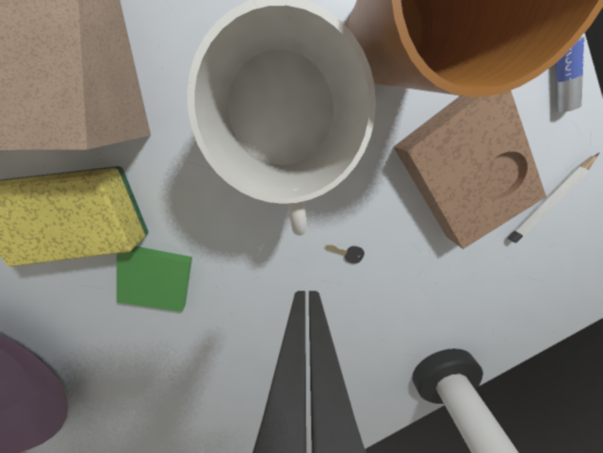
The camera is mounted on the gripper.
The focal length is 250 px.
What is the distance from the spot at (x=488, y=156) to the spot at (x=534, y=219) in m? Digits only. 0.110
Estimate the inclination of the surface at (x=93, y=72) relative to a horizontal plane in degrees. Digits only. 90
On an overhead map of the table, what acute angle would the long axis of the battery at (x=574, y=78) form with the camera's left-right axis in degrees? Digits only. 65
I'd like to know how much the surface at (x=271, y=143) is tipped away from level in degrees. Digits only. 0
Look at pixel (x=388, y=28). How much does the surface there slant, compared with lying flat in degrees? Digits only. 84
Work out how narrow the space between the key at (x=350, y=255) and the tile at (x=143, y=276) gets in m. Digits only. 0.130
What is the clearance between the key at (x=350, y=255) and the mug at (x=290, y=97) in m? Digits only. 0.062
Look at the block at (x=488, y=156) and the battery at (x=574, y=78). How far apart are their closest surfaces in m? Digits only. 0.043
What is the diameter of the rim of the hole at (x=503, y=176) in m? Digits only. 0.040
